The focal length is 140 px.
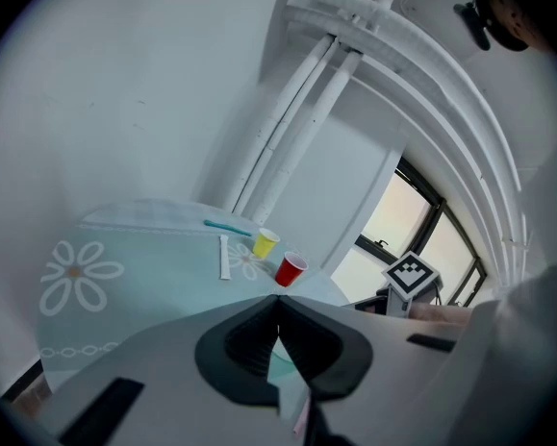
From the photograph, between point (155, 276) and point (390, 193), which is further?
point (390, 193)

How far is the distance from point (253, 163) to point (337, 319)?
0.740m

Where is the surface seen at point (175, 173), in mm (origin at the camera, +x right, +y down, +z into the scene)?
(-514, -253, 617)

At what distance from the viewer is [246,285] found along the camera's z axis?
0.979ft

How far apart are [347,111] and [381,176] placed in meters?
0.491

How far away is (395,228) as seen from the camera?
49.94 inches

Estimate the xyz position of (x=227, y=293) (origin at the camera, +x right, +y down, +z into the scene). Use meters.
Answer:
(-0.097, 0.135, 0.251)

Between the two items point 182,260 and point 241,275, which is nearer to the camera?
point 182,260

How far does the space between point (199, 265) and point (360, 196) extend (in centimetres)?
99.2

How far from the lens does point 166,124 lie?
16.29 inches

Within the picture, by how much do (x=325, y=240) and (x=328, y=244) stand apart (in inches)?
1.48

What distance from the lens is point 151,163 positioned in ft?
1.467

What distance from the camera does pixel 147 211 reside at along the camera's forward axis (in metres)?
0.319

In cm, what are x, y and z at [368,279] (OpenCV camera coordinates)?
(96.0, 59.0, 134.3)

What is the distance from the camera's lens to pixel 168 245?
269 millimetres

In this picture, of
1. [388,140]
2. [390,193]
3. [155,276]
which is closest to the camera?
[155,276]

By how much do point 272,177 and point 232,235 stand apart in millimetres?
380

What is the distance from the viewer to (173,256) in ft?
0.832

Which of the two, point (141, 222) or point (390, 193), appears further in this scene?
point (390, 193)

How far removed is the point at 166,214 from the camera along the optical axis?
364 millimetres

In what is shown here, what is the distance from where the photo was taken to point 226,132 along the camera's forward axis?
836 millimetres

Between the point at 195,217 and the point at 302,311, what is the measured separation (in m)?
0.478

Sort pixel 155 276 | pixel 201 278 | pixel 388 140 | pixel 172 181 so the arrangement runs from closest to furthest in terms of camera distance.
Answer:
pixel 155 276 → pixel 201 278 → pixel 172 181 → pixel 388 140
